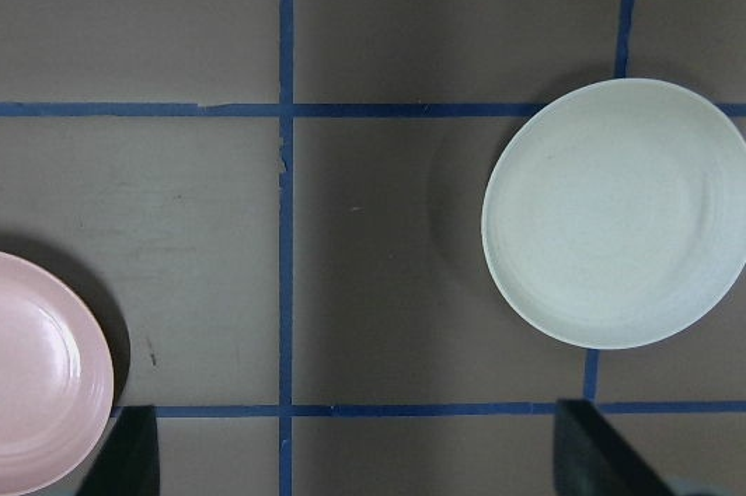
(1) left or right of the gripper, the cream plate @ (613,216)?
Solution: To bring the tool in line with the cream plate @ (613,216), nudge it right.
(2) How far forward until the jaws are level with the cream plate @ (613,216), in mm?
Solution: The fingertips would come level with the cream plate @ (613,216) after a forward move of 330 millimetres.
